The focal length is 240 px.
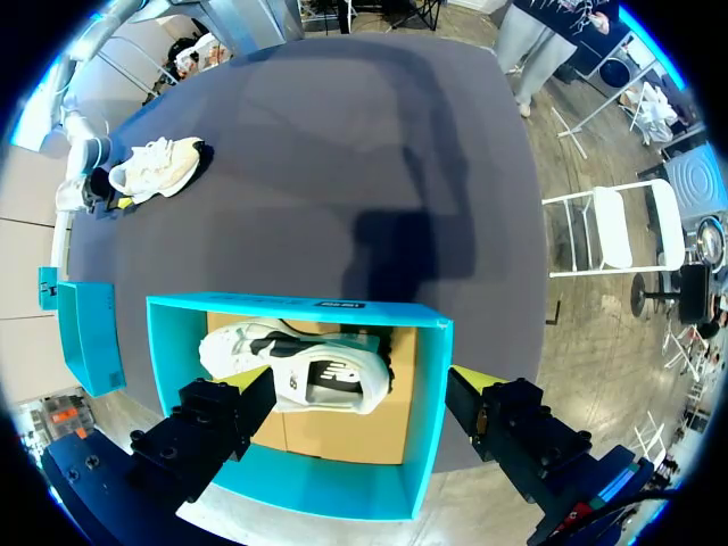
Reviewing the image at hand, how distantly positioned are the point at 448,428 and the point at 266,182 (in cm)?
52.0

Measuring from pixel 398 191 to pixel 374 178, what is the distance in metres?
0.04

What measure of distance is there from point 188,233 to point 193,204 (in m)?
0.06

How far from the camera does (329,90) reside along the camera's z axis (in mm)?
360

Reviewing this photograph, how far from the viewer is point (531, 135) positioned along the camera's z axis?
1076 millimetres

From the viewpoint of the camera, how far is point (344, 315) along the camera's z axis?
0.688ft

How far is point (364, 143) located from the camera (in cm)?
35.3

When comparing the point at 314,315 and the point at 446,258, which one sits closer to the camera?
the point at 314,315

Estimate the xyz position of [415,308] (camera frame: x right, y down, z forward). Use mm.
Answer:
(65, 37, 285)

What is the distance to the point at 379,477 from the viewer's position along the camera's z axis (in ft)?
0.98

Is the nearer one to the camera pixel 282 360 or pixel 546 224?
pixel 282 360

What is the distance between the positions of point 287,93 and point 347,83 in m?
0.12

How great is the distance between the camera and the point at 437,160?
345 millimetres

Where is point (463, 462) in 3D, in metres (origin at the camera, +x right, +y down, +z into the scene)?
(0.194, 0.352, 0.328)

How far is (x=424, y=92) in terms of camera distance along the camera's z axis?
0.35 m

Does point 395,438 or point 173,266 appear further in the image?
point 173,266

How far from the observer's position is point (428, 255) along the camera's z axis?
1.127 ft
